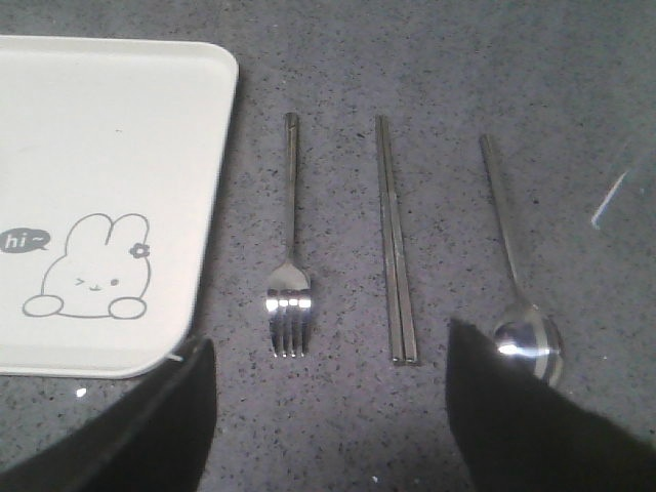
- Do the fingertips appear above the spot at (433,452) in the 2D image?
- Yes.
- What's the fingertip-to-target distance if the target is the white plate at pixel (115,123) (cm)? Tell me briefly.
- 30.8 centimetres from the fingertips.
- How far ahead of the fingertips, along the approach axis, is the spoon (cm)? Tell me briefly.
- Looks like 14.1 centimetres.
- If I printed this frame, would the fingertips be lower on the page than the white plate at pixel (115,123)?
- Yes.
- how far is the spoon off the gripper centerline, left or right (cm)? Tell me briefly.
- Roughly 10.6 centimetres right for the spoon.
